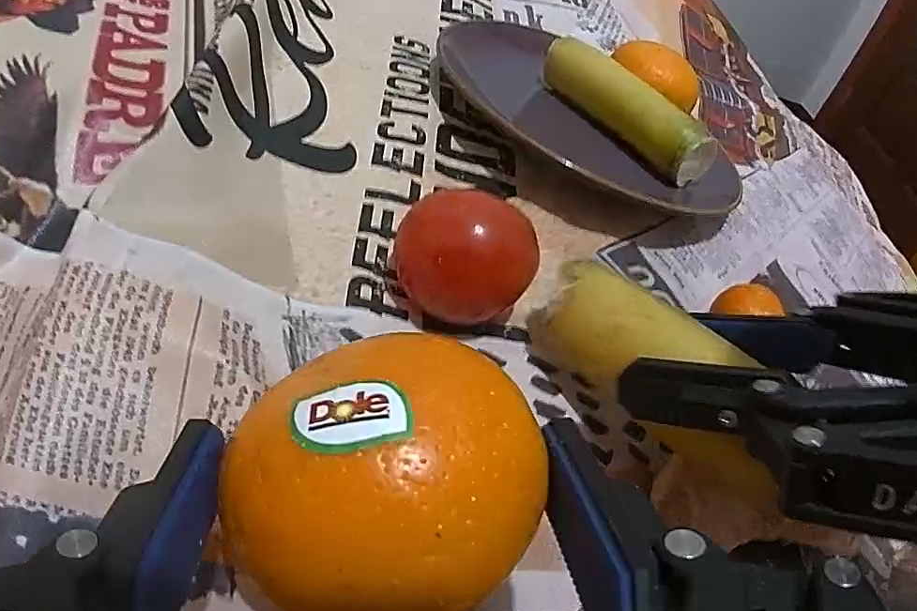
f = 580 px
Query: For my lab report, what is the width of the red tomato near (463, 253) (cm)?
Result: around 4.7 cm
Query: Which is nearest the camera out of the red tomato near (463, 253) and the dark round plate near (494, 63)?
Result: the red tomato
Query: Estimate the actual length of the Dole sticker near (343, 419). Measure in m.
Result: around 0.020 m
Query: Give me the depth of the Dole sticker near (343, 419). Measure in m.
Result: around 0.092 m
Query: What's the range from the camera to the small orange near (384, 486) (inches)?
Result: around 3.3 in
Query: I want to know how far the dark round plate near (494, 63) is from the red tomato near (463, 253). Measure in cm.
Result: around 18.5 cm
